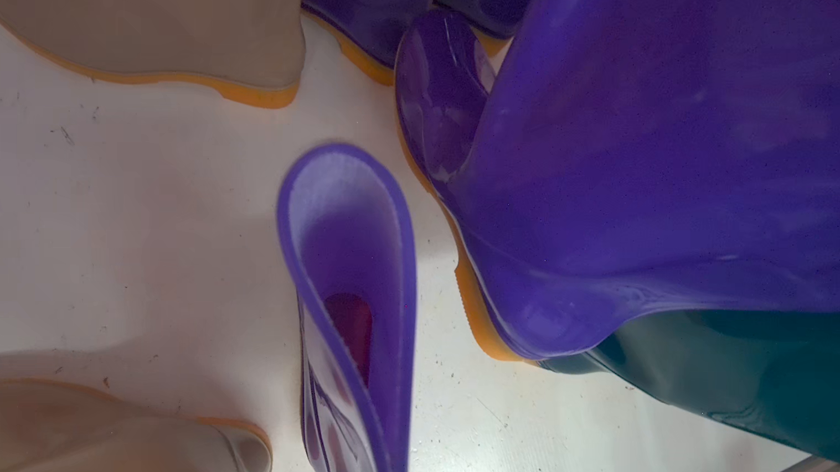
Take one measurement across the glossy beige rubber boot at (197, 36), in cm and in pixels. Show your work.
Actual size ≈ 22.8 cm
Opposite edges: (15, 36), (303, 36)
Size in pixels = 303 - 15 = 288 px
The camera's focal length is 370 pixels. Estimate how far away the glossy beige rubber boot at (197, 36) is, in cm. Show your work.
Distance from the camera = focal length × actual size / size in pixels = 370 × 22.8 / 288 = 29.3 cm
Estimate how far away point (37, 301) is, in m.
0.296
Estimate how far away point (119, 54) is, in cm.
30.0
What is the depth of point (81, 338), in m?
0.300
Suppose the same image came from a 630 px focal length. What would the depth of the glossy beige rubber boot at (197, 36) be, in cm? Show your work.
Distance from the camera = focal length × actual size / size in pixels = 630 × 22.8 / 288 = 49.9 cm
